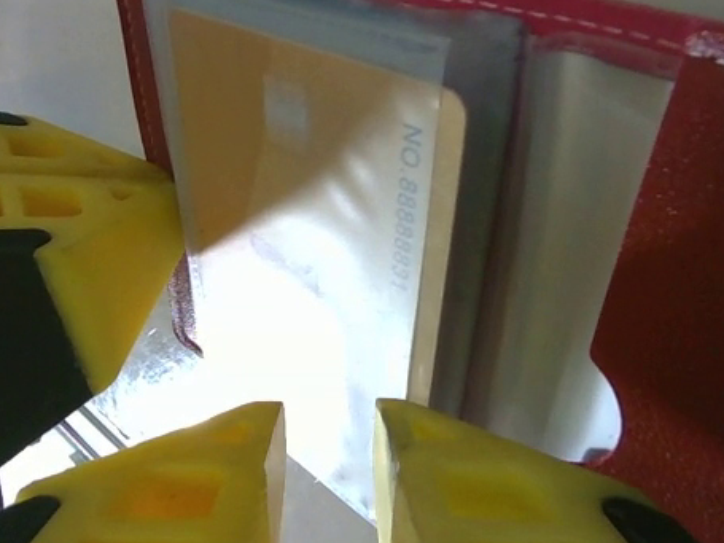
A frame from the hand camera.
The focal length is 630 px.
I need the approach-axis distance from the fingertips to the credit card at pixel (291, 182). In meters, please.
0.016 m.
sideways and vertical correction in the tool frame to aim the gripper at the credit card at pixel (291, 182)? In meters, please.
0.006 m to the left and 0.034 m up.
